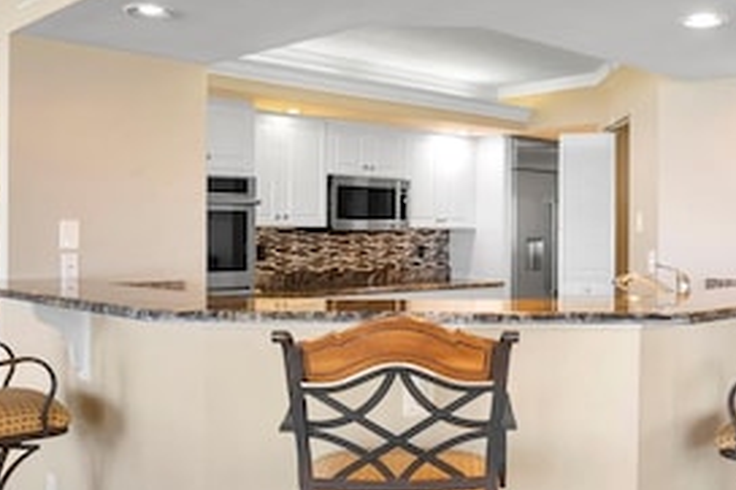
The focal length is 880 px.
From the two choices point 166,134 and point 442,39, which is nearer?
point 166,134

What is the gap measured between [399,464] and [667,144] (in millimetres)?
2999

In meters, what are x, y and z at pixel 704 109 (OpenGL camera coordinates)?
(1.71, 0.68, -4.32)

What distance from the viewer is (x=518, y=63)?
596cm

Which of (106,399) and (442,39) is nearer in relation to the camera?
(106,399)

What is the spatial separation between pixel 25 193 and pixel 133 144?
50 centimetres

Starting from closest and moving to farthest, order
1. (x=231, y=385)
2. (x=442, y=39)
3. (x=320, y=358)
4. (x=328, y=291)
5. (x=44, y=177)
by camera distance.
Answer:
(x=320, y=358), (x=231, y=385), (x=44, y=177), (x=442, y=39), (x=328, y=291)

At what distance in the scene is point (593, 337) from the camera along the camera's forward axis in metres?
2.36

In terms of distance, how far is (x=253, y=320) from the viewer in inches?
90.9

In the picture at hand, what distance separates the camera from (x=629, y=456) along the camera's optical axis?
235 centimetres

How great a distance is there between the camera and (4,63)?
3508 millimetres

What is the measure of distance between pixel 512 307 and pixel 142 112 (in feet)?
6.90

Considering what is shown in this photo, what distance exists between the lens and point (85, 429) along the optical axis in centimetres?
300

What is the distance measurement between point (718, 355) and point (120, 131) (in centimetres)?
253

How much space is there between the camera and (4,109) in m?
3.49

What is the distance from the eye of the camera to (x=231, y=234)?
553 cm

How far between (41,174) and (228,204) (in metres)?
2.01

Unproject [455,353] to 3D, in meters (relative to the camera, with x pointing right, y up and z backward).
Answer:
(0.18, -0.21, -1.72)

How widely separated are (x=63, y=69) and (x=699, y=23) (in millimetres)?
2459

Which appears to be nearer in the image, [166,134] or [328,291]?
[166,134]

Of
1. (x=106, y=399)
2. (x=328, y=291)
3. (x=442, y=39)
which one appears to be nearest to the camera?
(x=106, y=399)

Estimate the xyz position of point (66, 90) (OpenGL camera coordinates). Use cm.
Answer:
(-119, 61, -360)

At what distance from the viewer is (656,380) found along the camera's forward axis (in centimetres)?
240
